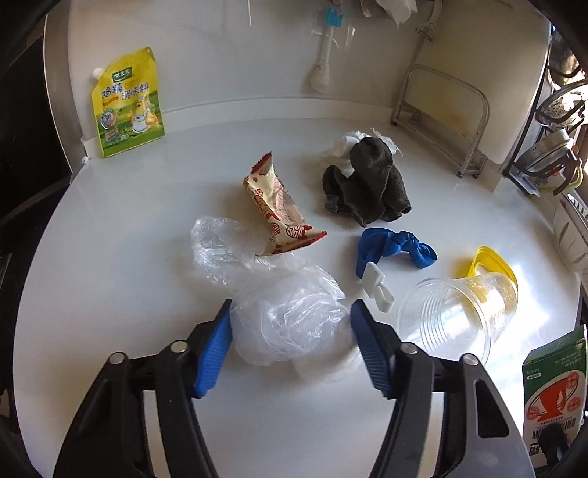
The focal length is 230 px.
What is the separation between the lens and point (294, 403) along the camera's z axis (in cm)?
10.4

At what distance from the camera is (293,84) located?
1.089ft

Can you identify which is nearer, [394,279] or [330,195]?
[394,279]

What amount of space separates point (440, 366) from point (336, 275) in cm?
10.4

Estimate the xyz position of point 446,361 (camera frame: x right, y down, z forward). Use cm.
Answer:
(6.2, 4.6, 6.7)

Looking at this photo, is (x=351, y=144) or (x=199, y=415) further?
(x=351, y=144)

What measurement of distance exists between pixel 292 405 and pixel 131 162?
0.355 metres

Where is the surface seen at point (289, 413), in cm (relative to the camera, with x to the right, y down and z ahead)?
(-0.3, 9.3, 10.0)

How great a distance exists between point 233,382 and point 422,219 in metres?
0.231

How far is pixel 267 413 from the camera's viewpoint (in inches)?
3.91

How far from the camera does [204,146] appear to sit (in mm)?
282

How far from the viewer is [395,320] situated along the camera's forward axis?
0.141 metres

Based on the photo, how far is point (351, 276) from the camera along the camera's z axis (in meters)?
0.163

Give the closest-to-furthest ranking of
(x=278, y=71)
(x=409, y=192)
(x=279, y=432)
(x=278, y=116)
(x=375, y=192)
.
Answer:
(x=279, y=432)
(x=375, y=192)
(x=409, y=192)
(x=278, y=71)
(x=278, y=116)

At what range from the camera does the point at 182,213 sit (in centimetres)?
19.2

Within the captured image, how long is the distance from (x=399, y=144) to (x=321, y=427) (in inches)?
16.72

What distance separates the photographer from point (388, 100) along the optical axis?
0.395 meters

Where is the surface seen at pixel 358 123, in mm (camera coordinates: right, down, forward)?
(130, -250, 397)

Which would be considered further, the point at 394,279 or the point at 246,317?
the point at 394,279

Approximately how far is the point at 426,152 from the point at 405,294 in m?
0.338

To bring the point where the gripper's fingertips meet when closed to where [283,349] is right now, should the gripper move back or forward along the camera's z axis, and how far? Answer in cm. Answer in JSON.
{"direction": "back", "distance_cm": 3.3}

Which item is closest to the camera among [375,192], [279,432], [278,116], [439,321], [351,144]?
[279,432]

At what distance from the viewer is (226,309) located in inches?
4.18

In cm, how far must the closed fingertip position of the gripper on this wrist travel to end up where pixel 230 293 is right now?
4.6

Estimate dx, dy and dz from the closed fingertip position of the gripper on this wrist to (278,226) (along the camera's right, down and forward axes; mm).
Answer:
(-10, -48, 22)

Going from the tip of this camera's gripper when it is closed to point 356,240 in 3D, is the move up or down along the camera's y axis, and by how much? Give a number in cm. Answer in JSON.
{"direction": "up", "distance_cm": 4.0}

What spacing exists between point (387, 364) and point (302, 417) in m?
0.068
